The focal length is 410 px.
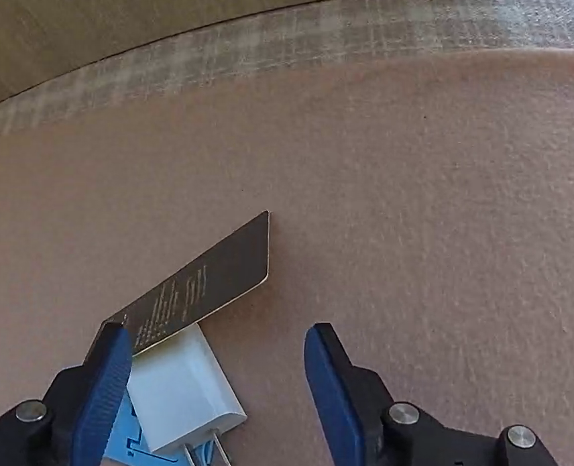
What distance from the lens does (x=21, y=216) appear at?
0.795 ft

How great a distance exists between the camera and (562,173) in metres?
0.13

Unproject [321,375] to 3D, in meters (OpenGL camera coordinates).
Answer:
(0.010, -0.036, -0.101)

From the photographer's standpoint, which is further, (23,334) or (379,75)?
(23,334)

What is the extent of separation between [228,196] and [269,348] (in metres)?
0.07

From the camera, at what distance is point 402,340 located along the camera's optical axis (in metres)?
0.14

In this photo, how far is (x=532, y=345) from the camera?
0.12 meters

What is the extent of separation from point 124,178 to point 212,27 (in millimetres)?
109

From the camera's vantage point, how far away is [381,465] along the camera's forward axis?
0.228 ft

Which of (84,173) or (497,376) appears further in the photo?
(84,173)

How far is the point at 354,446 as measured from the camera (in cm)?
7.3

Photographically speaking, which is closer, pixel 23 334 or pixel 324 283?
pixel 324 283

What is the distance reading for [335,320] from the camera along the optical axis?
0.15 metres

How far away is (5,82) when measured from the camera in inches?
11.49

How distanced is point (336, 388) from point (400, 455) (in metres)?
0.02

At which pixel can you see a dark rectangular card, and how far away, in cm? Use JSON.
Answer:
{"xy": [208, 291], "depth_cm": 14.8}

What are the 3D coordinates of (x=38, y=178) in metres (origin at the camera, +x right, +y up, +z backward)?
(-0.171, 0.038, -0.248)
